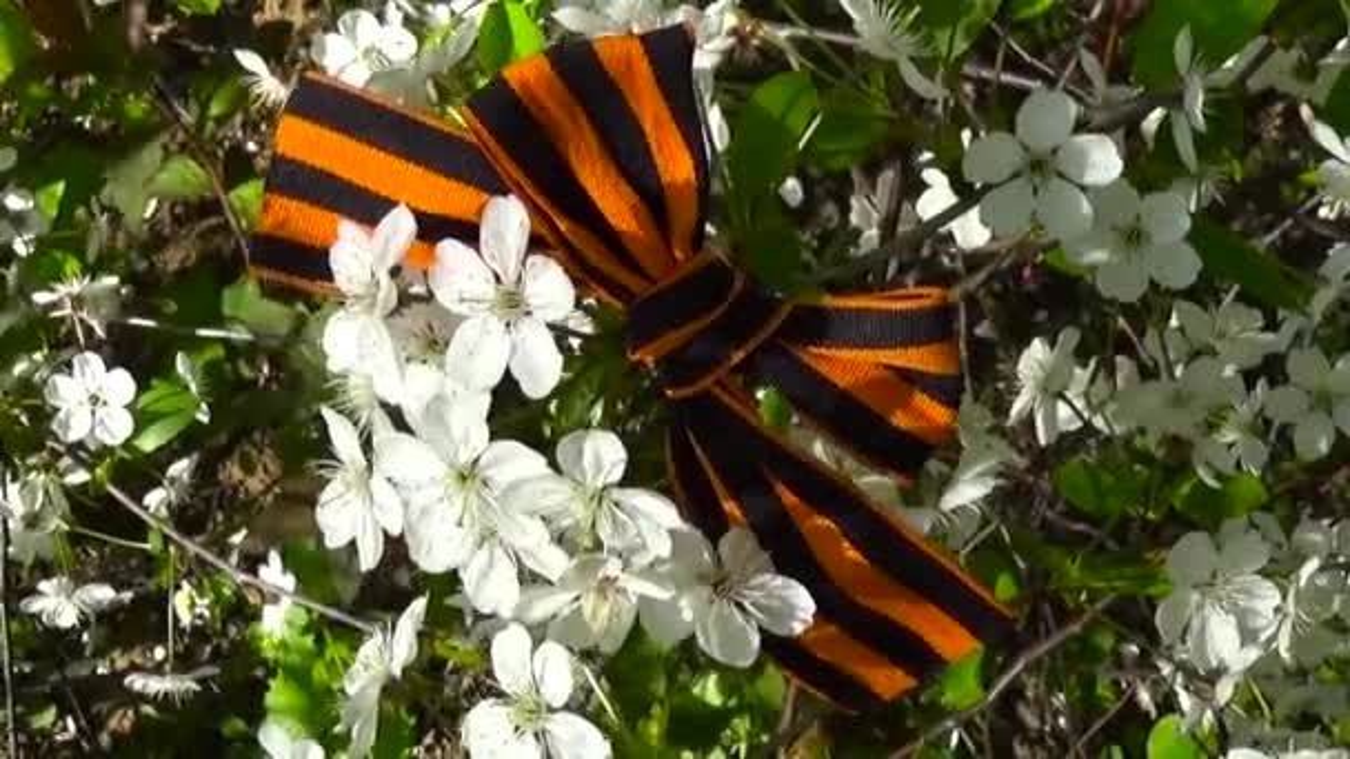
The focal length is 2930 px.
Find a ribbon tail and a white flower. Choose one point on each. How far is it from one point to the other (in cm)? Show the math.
Ribbon tail: pixel (831, 555), depth ≈ 46.4 cm
White flower: pixel (467, 502), depth ≈ 44.4 cm
Gap across the image ≈ 5.7 cm
Depth gap = 46.4 − 44.4 = 2.0 cm
Total distance = √(gap across the image² + depth gap²) = √(5.7² + 2.0²) = 6.0 cm
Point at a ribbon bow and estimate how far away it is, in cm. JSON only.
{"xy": [678, 327], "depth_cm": 44.3}
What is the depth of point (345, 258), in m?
0.444
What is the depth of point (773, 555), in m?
0.462
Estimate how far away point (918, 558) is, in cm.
46.3
